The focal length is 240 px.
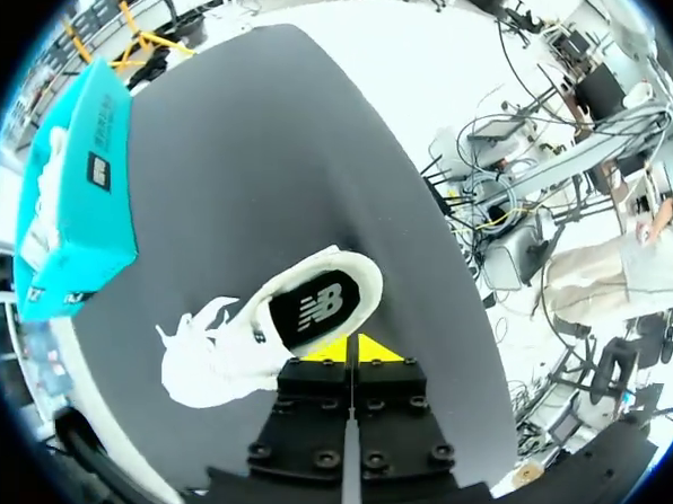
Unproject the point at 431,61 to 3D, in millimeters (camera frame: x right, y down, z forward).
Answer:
(707, -1484, 1284)

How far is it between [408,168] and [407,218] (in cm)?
7.3

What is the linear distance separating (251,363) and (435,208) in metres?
0.284

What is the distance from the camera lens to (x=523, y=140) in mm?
1243

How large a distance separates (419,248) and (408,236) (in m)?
0.022

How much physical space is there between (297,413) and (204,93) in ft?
1.487

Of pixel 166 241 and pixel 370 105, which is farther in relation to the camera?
pixel 370 105

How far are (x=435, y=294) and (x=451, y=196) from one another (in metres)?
0.870

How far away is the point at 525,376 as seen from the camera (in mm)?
1055

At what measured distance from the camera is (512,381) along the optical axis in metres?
1.043

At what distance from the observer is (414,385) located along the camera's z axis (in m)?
0.074

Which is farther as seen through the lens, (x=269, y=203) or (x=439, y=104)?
(x=439, y=104)

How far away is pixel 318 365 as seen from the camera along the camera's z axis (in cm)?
9.0

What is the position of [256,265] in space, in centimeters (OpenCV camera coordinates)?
(-9.5, 1.6, 27.1)

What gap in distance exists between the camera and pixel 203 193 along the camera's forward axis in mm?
275

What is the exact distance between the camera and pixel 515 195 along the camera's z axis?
775 mm

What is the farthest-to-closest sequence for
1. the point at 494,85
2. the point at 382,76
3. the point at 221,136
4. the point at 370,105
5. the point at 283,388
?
1. the point at 494,85
2. the point at 382,76
3. the point at 370,105
4. the point at 221,136
5. the point at 283,388

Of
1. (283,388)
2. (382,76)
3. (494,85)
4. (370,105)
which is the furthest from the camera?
(494,85)

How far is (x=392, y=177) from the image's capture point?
29.9 centimetres

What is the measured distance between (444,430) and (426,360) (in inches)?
5.66

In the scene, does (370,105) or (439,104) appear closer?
(370,105)

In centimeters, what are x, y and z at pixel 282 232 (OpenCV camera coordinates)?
(-6.4, -2.3, 27.8)

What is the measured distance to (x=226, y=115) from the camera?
29.1 cm
